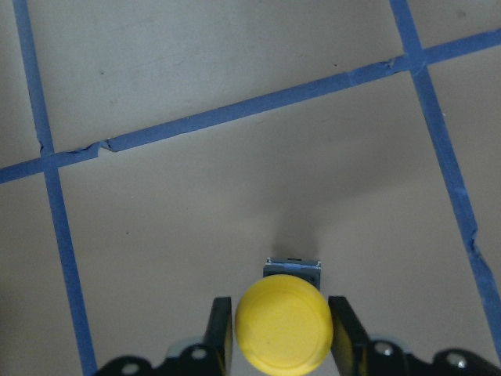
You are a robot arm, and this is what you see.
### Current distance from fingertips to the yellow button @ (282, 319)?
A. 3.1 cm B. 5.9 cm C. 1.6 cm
C.

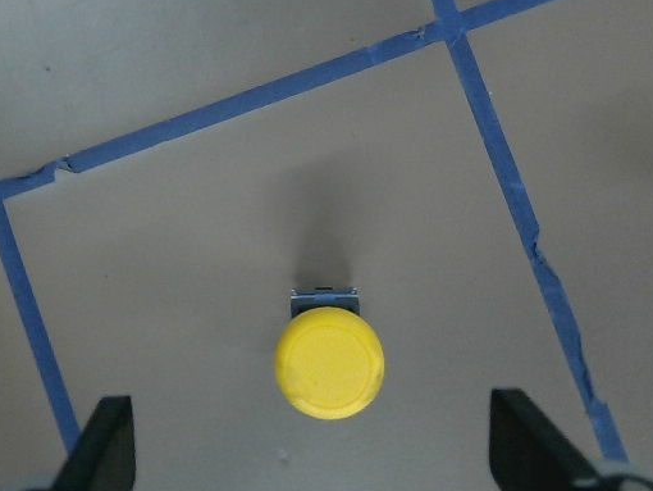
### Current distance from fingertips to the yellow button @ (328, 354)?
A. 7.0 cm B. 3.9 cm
A.

